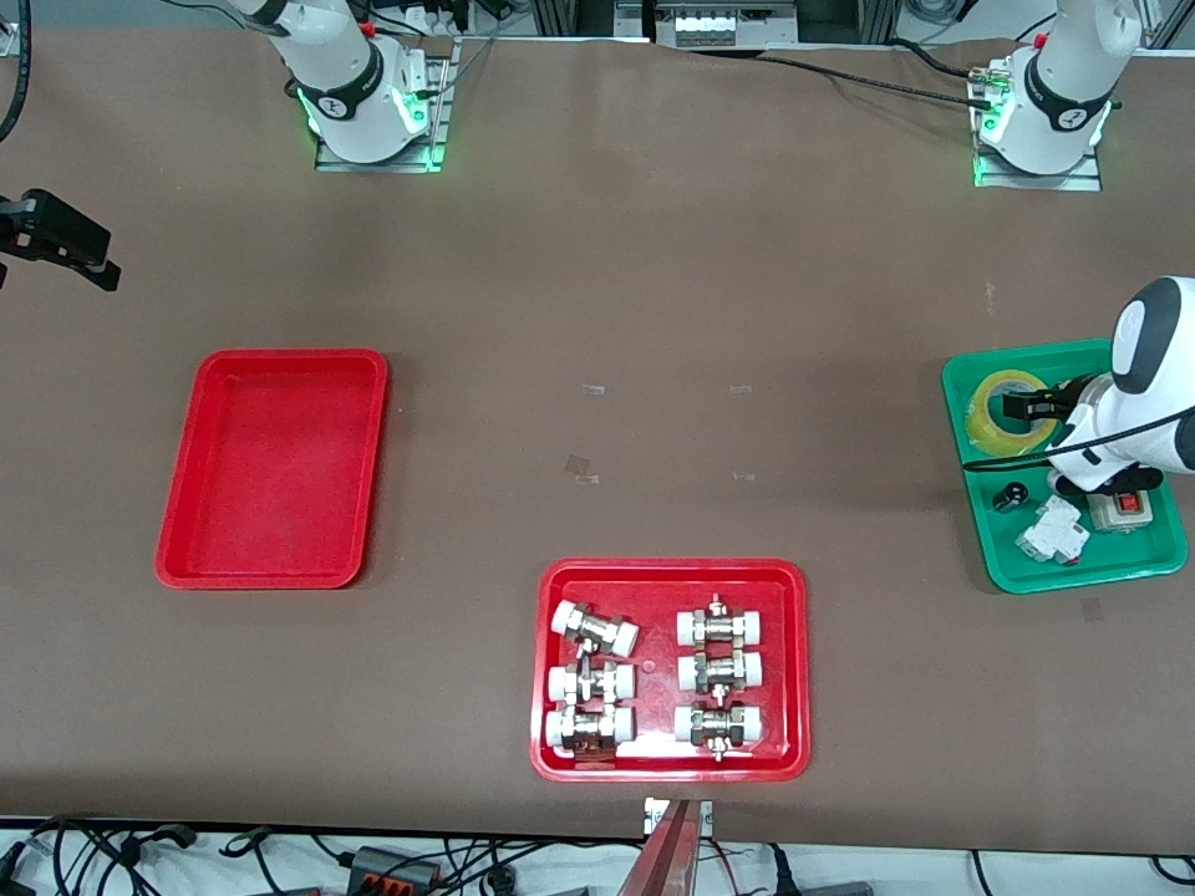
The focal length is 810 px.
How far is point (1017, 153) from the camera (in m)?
1.244
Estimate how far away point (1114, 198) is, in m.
1.245
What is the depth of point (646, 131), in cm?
127.7
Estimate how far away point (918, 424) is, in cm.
112.9
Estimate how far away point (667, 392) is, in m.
1.147
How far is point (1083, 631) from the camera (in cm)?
103.5
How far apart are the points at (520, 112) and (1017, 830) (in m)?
1.241
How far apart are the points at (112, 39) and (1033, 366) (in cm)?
155.9
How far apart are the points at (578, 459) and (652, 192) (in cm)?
43.5
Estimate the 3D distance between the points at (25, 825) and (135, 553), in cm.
33.3
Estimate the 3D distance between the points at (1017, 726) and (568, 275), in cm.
86.3
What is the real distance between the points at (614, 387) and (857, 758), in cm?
58.2
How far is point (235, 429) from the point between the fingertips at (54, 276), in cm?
50.1
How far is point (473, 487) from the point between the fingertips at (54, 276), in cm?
53.3
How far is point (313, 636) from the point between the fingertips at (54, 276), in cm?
53.8
